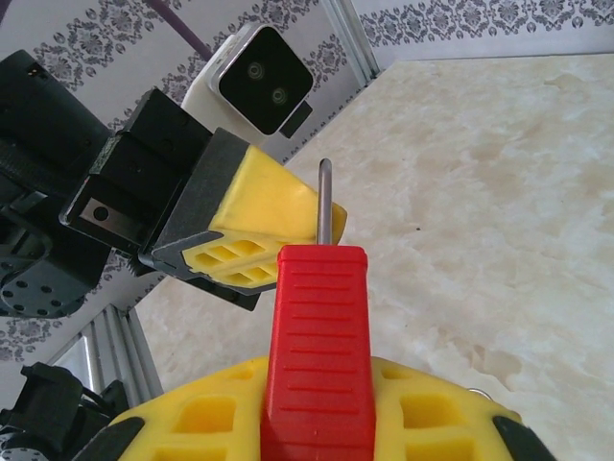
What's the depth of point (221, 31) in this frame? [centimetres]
67.3 cm
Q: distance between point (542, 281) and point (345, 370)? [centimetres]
33.2 cm
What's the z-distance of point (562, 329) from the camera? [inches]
11.8 in
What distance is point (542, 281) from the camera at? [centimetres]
33.3 cm
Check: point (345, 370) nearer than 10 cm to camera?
yes
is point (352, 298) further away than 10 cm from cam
no
